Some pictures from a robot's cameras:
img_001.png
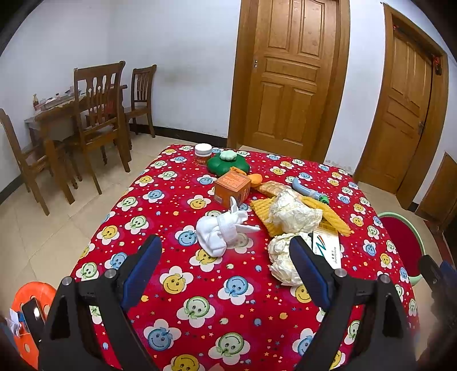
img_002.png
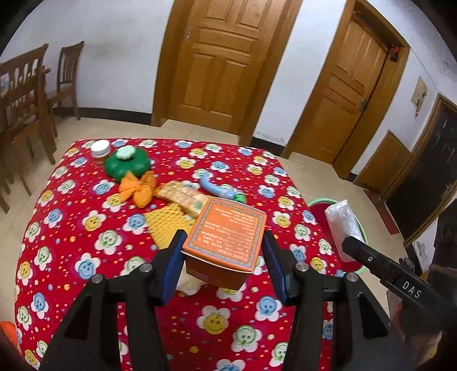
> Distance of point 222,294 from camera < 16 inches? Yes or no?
yes
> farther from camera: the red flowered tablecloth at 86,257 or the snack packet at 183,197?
the snack packet
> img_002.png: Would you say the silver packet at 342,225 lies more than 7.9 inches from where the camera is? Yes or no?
no
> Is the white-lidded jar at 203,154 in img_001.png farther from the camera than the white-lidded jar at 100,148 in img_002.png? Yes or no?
yes
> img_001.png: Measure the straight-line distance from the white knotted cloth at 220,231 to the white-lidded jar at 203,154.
9 inches
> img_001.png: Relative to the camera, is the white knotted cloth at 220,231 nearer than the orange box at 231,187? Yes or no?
yes
